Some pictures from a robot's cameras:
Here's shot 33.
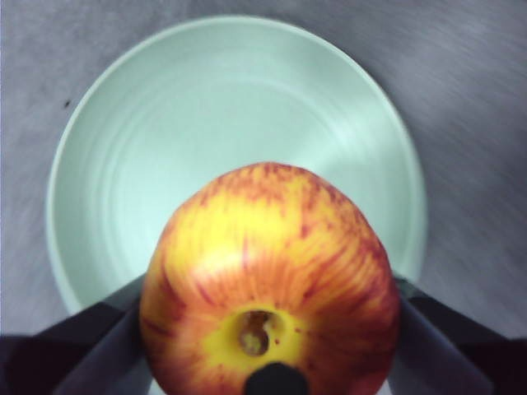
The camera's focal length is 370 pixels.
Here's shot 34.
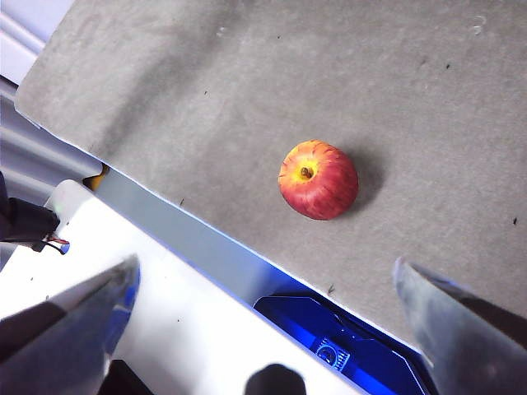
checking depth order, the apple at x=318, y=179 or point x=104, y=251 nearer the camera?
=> the apple at x=318, y=179
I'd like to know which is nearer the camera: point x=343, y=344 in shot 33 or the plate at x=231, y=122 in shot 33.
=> point x=343, y=344 in shot 33
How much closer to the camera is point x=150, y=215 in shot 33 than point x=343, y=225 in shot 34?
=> 13.7 centimetres
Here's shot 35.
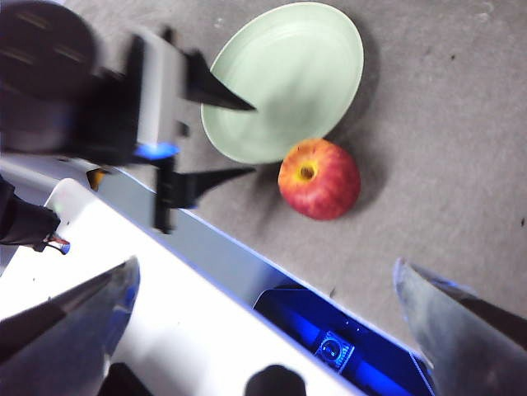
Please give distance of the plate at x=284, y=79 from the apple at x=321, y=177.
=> roughly 18.3 centimetres
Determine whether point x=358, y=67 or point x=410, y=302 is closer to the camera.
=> point x=410, y=302
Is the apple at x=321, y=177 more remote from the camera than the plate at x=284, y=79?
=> no
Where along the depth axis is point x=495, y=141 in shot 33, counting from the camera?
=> roughly 20.6 centimetres
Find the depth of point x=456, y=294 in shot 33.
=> roughly 20.2 centimetres
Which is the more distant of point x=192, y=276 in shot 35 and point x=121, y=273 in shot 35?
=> point x=192, y=276 in shot 35
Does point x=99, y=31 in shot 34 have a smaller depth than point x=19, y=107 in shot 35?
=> no
